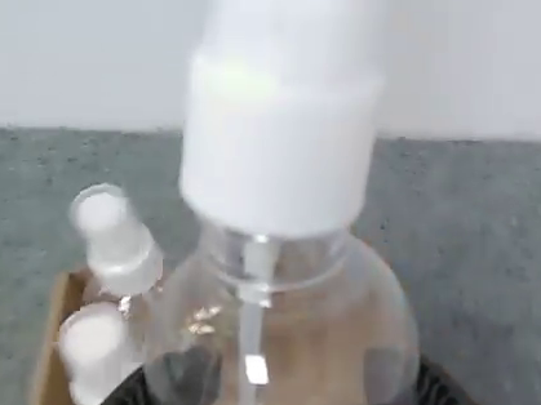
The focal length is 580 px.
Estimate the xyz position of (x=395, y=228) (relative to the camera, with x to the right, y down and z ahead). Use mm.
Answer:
(87, 18, 399)

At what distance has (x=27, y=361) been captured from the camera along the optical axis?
0.372 m

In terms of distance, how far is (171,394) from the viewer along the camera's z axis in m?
0.103

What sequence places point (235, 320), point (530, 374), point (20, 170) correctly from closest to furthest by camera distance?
point (235, 320), point (530, 374), point (20, 170)

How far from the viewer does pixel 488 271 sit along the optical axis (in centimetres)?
37.6

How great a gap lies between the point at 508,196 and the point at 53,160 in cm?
34.9

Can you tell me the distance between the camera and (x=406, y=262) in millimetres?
382

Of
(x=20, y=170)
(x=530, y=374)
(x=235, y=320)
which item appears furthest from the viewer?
(x=20, y=170)

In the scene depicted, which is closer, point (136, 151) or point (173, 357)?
point (173, 357)

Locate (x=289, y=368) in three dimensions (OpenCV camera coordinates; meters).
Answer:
(0.003, 0.027, 0.094)

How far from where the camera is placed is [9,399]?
1.174ft

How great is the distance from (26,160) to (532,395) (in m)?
0.402

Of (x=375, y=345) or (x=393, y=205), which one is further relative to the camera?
(x=393, y=205)

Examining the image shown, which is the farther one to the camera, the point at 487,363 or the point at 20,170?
the point at 20,170

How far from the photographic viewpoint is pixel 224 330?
9.6 centimetres

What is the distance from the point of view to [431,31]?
383 millimetres

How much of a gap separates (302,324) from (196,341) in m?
0.019

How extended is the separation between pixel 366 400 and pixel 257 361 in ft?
0.068

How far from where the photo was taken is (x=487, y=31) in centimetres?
38.1

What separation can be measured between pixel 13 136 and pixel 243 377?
45.2cm

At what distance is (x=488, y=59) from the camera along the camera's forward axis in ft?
1.313

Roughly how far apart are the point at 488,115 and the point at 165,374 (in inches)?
15.69

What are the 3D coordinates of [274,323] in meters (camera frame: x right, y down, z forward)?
(0.001, 0.020, 0.094)
